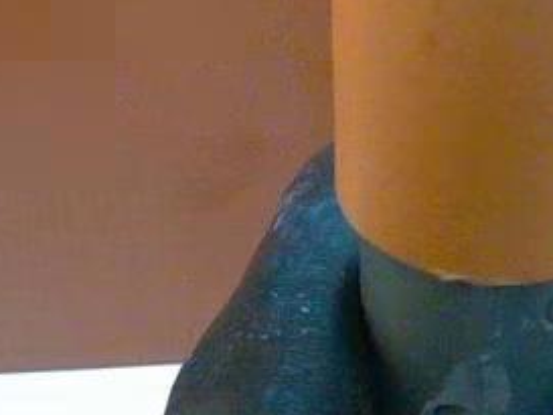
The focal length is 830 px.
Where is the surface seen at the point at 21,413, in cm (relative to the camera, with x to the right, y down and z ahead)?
(-28.6, 23.4, 99.2)

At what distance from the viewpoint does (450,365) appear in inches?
2.55

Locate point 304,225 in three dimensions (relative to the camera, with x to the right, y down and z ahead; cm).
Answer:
(0.3, 0.2, 7.3)

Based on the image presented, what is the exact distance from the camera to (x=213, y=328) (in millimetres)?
70

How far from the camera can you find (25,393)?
101.3 centimetres

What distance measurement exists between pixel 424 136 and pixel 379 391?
1.02 inches

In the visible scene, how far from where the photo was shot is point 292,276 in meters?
0.069

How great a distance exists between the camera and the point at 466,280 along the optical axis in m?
0.058

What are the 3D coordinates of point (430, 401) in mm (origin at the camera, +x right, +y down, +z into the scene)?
(13, 16, 68)

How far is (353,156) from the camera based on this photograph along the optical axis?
2.35 inches

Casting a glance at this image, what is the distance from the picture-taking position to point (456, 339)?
0.205ft

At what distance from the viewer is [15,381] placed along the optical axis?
102.8 centimetres

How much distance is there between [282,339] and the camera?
63mm

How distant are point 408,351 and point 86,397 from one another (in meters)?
0.979
